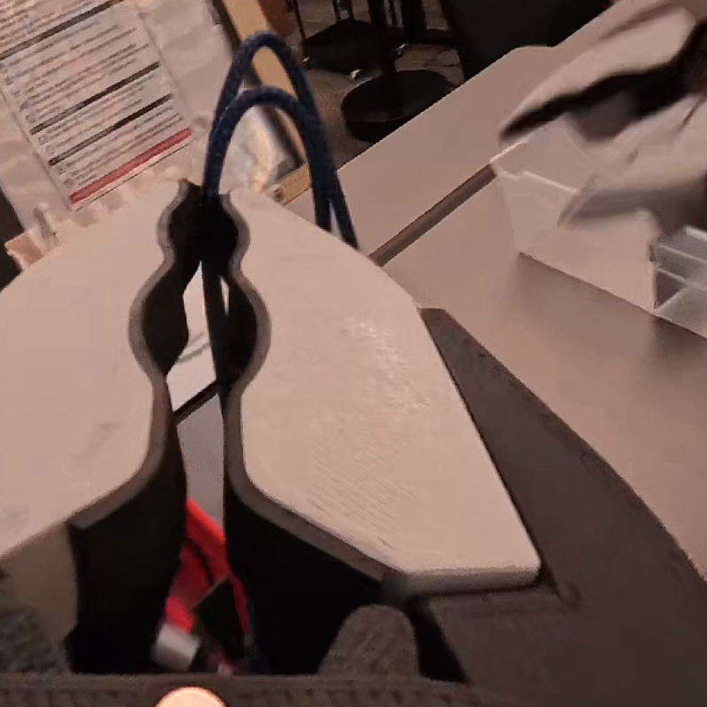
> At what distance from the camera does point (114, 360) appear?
8.4 cm
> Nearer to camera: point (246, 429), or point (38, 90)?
point (246, 429)
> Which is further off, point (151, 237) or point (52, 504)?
point (151, 237)
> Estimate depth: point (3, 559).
6.3 cm
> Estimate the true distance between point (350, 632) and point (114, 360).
4.1 cm
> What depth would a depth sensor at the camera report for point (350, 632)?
6.5 cm
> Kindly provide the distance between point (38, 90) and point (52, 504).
49.0 cm
